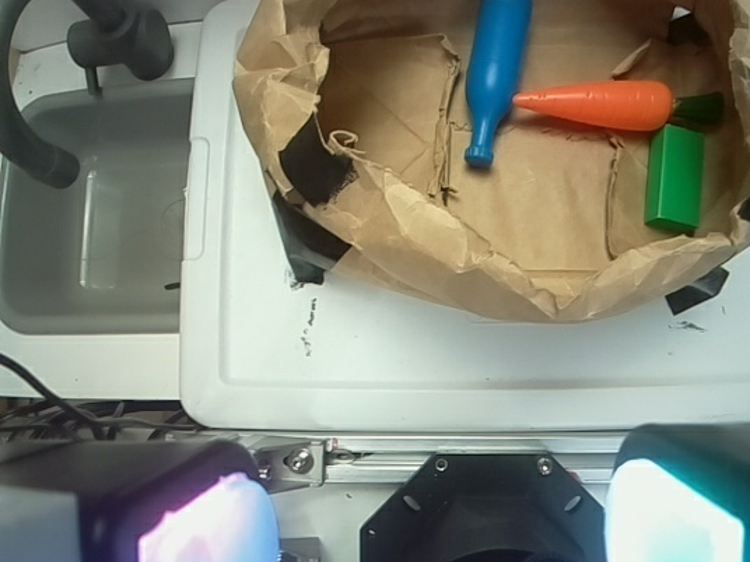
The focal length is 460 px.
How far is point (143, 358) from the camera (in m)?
0.308
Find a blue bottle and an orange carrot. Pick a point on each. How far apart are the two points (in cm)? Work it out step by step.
Blue bottle: pixel (505, 13), depth ≈ 26.9 cm
Orange carrot: pixel (613, 104), depth ≈ 26.5 cm
Difference across the image ≈ 8.5 cm
Depth difference = 26.9 − 26.5 = 0.4 cm
Straight-line distance = √(difference across the image² + depth difference²) = √(8.5² + 0.4²) = 8.5 cm
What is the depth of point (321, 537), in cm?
28.3
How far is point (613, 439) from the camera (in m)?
0.281
